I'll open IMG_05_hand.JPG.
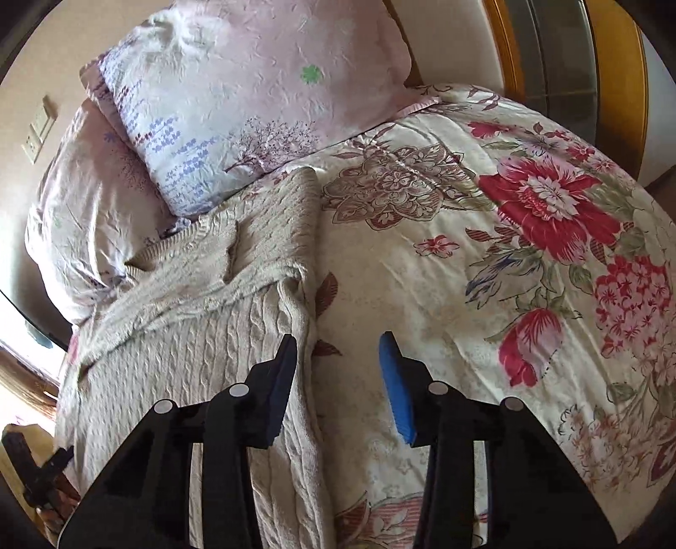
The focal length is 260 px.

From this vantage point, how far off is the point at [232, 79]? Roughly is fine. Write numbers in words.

Twenty-two centimetres

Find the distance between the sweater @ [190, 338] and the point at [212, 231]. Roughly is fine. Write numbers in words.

Seventeen centimetres

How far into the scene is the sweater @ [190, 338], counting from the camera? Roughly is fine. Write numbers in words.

Twenty centimetres

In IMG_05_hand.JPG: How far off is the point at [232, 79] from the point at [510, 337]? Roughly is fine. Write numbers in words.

Thirty-five centimetres

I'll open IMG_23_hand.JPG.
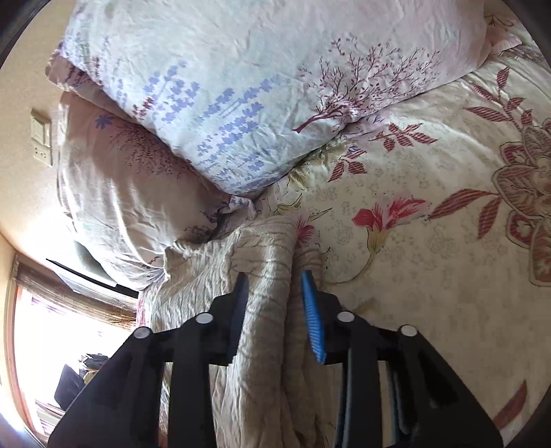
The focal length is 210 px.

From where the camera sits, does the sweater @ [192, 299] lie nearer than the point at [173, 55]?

No

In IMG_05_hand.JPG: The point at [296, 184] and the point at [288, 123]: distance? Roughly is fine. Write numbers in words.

Ten centimetres

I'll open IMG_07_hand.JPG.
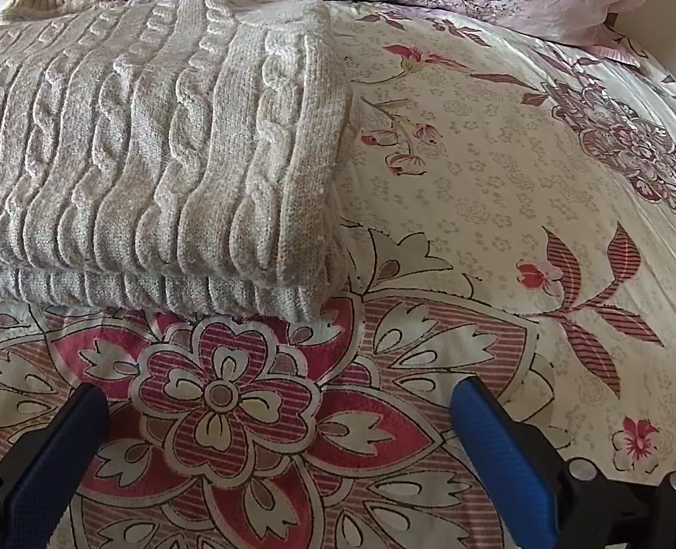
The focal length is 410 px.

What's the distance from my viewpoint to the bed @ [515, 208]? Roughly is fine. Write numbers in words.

Seventeen centimetres

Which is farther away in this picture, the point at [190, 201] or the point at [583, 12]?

The point at [583, 12]

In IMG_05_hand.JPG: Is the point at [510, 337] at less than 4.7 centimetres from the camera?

No

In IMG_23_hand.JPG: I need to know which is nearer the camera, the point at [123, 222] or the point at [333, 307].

The point at [333, 307]

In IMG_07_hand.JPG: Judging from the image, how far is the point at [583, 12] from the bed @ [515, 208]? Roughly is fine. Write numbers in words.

Twenty-seven centimetres

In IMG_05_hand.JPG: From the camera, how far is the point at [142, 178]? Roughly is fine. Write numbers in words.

Thirty-three centimetres

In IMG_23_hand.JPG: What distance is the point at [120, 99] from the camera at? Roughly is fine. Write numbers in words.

Fifteen centimetres

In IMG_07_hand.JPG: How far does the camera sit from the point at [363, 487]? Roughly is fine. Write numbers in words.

Ten centimetres

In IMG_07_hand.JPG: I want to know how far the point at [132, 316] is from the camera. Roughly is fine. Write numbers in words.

Twelve centimetres

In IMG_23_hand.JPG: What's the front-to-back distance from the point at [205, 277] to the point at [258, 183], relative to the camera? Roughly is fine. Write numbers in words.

Four centimetres

